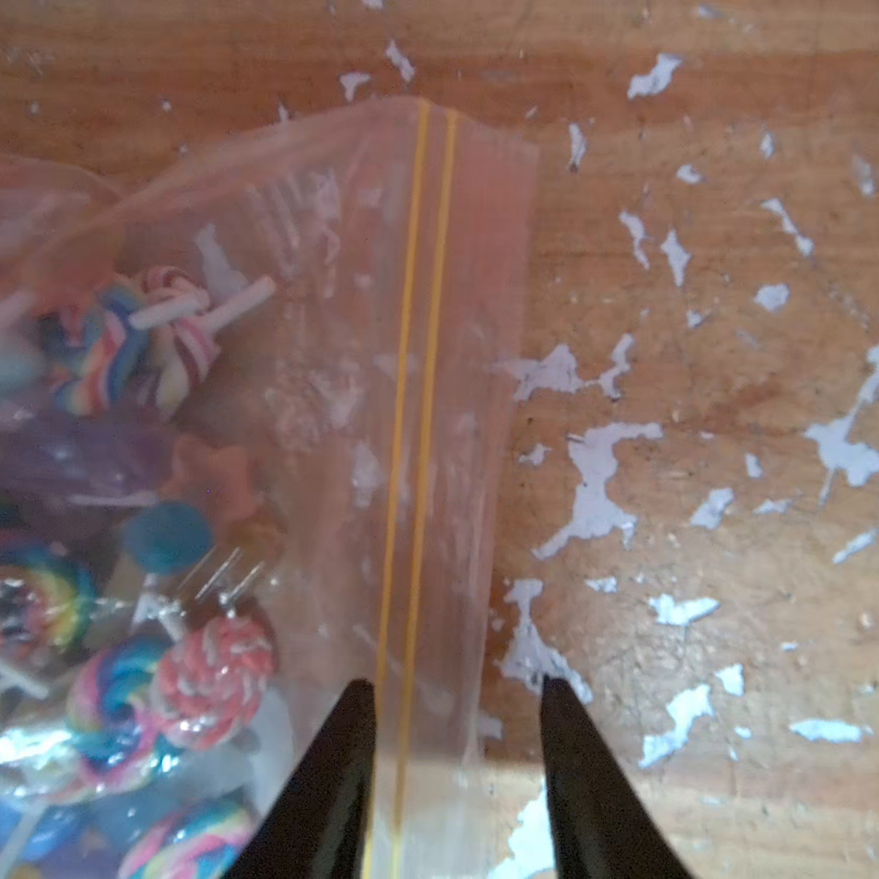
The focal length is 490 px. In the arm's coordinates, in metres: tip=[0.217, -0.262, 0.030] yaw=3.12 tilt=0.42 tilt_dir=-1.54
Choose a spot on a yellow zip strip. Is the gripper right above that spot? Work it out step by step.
Yellow zip strip: pixel (453, 117)
Going straight down, the gripper lands at: (451, 658)
Offset right in the image ≈ 0.001 m
Offset up in the image ≈ 0.111 m
Image right, in the arm's axes = (cos(yaw), sin(yaw)) = (cos(3.12), sin(3.12)) = (-1.000, 0.022)
Image up, in the arm's axes = (-sin(yaw), cos(yaw)) = (-0.022, -1.000)
Move = offset right × image right + offset up × image up = 0.001 × (-1.000, 0.022) + 0.111 × (-0.022, -1.000) = (-0.003, -0.111) m
Goal = tip + move = (0.217, -0.262) + (-0.003, -0.111) = (0.214, -0.373) m
Length of the move = √((-0.003)² + (-0.111)²) = 0.111 m
Lined up (within 0.02 m)? 0.111 ≥ 0.02, so no
